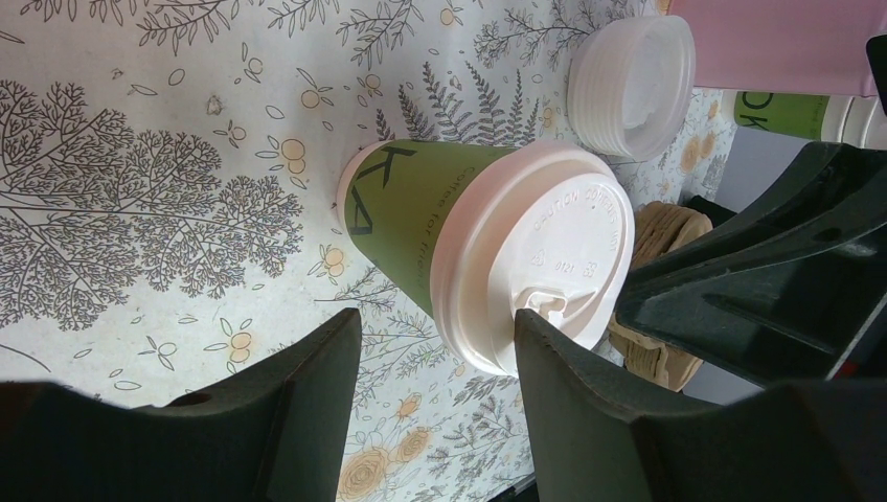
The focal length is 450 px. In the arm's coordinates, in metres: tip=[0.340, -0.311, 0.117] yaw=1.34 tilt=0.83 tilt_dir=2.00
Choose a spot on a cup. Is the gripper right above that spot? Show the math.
Cup: pixel (492, 246)
Going straight down, the gripper lands at: (439, 312)
Error right in the picture ≈ 0.008 m
Error up in the picture ≈ 0.026 m
Picture right, in the arm's axes = (cos(yaw), sin(yaw)) = (cos(1.34), sin(1.34)) = (0.229, 0.973)
Picture up, in the arm's axes = (-sin(yaw), cos(yaw)) = (-0.973, 0.229)
Move = error right * picture right + error up * picture up = 0.008 * (0.229, 0.973) + 0.026 * (-0.973, 0.229) = (-0.023, 0.014) m
Target = tip + move = (0.340, -0.311) + (-0.023, 0.014) = (0.317, -0.297) m
Distance to move = sqrt((-0.023)^2 + 0.014^2) = 0.027 m
Lined up (within 0.02 m)? 0.027 >= 0.02, so no
